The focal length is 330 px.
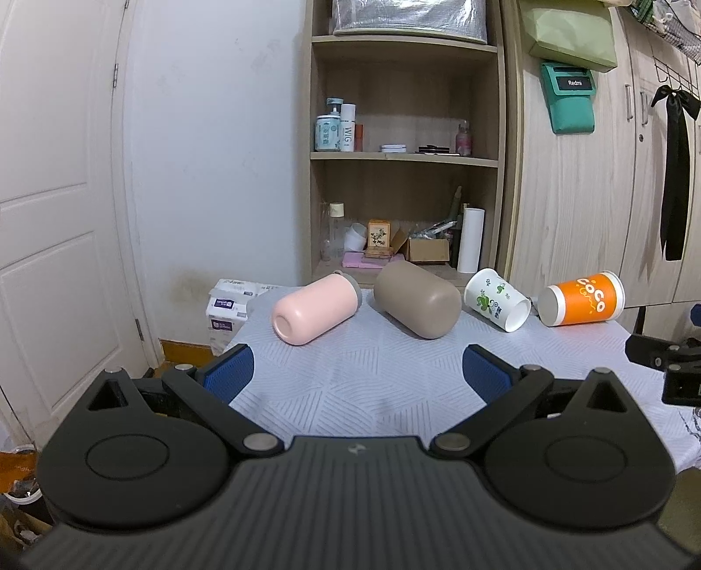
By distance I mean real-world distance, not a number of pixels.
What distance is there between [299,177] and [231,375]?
43.12 inches

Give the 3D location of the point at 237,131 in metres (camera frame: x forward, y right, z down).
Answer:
(1.094, -0.438, -0.525)

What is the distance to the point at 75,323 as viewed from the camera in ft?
2.899

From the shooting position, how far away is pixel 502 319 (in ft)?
1.327

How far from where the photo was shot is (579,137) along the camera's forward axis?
0.623 metres

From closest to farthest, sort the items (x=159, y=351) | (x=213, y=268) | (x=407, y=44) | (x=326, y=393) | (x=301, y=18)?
(x=326, y=393)
(x=407, y=44)
(x=301, y=18)
(x=213, y=268)
(x=159, y=351)

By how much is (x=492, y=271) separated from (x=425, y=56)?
2.200 feet

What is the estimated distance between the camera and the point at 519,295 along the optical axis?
1.331ft

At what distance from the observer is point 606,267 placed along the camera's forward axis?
2.374ft

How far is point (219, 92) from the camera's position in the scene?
104.3 cm

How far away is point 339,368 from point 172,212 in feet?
3.901

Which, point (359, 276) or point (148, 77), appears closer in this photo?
point (359, 276)

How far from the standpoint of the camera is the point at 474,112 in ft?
2.888

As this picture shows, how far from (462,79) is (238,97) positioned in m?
0.806

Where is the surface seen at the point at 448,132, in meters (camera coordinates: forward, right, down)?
(0.972, 0.309, -0.456)

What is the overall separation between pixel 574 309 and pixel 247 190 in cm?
111.6

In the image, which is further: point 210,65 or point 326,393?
point 210,65

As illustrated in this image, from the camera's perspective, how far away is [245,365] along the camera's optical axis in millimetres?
126

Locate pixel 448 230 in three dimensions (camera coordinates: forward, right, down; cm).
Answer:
(99.8, 29.6, -12.9)

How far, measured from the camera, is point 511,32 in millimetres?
580

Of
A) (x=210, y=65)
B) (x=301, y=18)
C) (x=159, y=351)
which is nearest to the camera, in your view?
(x=301, y=18)

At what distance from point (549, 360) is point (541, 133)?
1.843 feet

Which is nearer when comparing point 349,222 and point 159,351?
point 349,222
